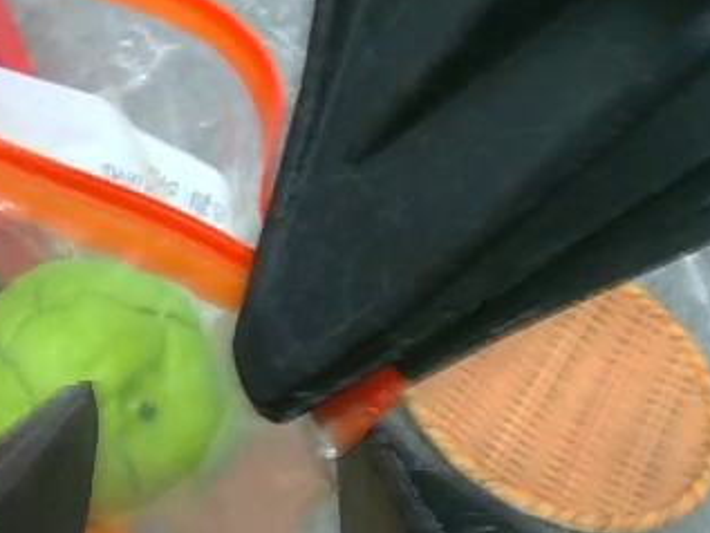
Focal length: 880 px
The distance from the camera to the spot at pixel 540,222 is ninety-nine millimetres.
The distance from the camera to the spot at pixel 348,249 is one hundred eleven millimetres.
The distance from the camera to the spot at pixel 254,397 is one hundred nineteen millimetres.
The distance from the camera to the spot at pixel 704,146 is ninety-four millimetres.
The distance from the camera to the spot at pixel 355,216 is one hundred eleven millimetres.
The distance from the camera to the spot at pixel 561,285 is one hundred seventeen millimetres.
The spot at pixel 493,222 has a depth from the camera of ninety-nine millimetres.
